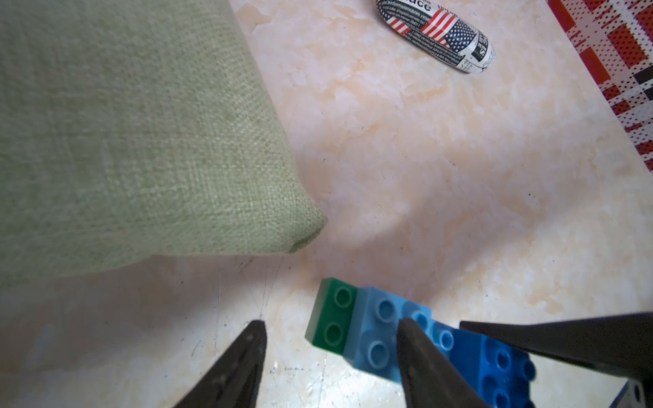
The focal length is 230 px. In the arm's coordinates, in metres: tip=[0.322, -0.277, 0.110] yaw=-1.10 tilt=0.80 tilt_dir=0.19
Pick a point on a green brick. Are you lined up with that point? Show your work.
Green brick: at (332, 318)
Where the gripper would land if it went straight down: (319, 322)
Offset right in the picture ≈ 0.006 m
Offset up in the picture ≈ 0.001 m
Picture right, in the arm's axes = (cos(yaw), sin(yaw)) = (cos(-1.10), sin(-1.10)) = (0.454, -0.891)
Picture up, in the arm's axes = (-sin(yaw), cos(yaw)) = (0.891, 0.454)
Move = offset right · picture right + offset up · picture up = 0.006 · (0.454, -0.891) + 0.001 · (0.891, 0.454) = (0.004, -0.005) m
Goal = tip + move = (0.322, -0.277) + (0.004, -0.005) = (0.326, -0.282) m
Length of the move = √(0.004² + (-0.005)²) = 0.006 m
Lined up (within 0.02 m)? 0.006 < 0.02, so yes
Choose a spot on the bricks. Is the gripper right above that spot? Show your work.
Bricks: at (373, 330)
Where the gripper would land if it went straight down: (319, 322)
Offset right in the picture ≈ 0.021 m
Offset up in the picture ≈ -0.001 m
Picture right, in the arm's axes = (cos(yaw), sin(yaw)) = (cos(-1.10), sin(-1.10)) = (0.454, -0.891)
Picture up, in the arm's axes = (-sin(yaw), cos(yaw)) = (0.891, 0.454)
Move = offset right · picture right + offset up · picture up = 0.021 · (0.454, -0.891) + (-0.001) · (0.891, 0.454) = (0.009, -0.019) m
Goal = tip + move = (0.322, -0.277) + (0.009, -0.019) = (0.331, -0.296) m
Length of the move = √(0.009² + (-0.019)²) = 0.021 m
Lined up (within 0.02 m)? 0.021 ≥ 0.02, so no
